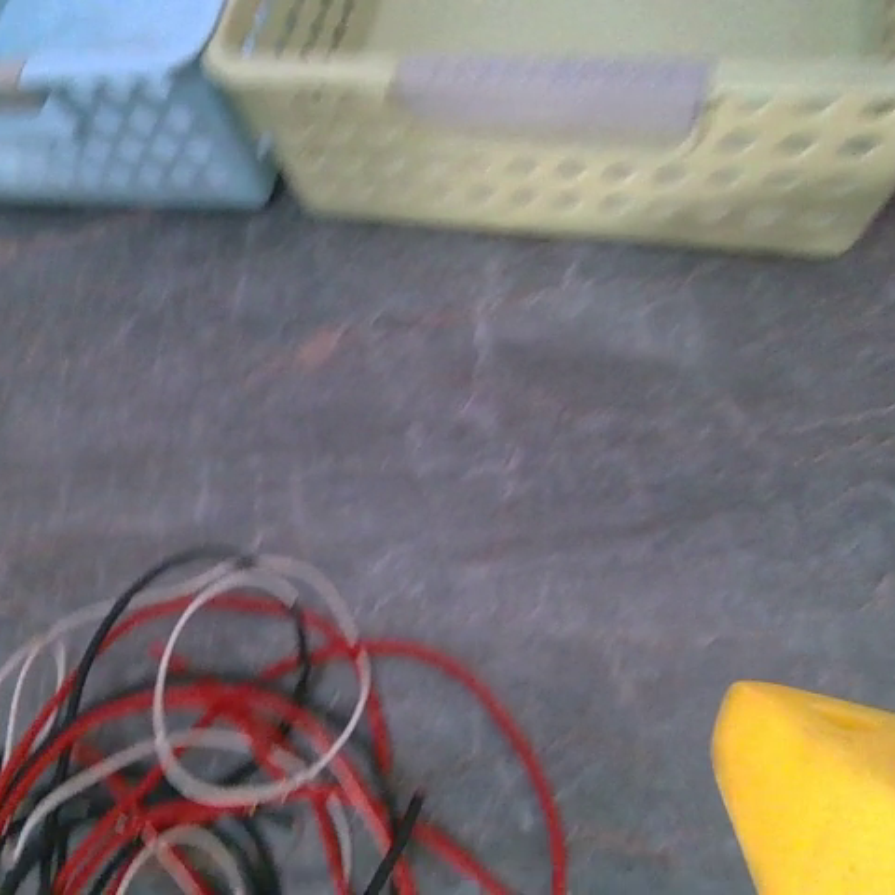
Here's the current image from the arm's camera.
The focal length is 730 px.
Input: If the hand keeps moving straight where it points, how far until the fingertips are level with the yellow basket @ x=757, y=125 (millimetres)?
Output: around 133 mm
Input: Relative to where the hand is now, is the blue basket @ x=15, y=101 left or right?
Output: left
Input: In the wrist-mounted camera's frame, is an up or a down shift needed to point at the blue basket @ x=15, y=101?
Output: up
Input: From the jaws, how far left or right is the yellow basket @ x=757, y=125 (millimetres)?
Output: right by 104 mm
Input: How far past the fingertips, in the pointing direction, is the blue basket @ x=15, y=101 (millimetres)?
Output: around 201 mm
